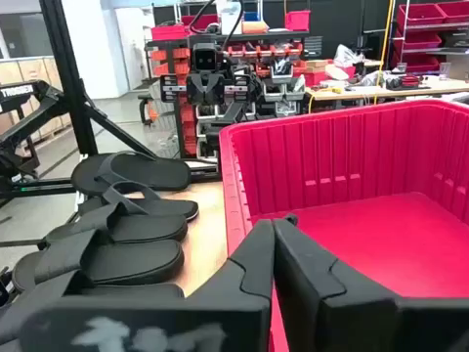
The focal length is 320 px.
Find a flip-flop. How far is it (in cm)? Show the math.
Pixel: (106, 169)
Edges: (72, 175), (189, 168)
Apparent size = √((189 - 72)² + (175 - 168)²) = 117 px
Physical size ≈ 28.7 cm
Distance from the camera = focal length × physical size / apparent size = 320 × 28.7 / 117 = 78.5 cm
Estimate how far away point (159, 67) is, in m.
2.592
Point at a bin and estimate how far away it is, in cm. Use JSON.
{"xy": [410, 180], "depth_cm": 64.0}
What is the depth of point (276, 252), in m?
0.084
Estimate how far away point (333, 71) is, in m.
2.560
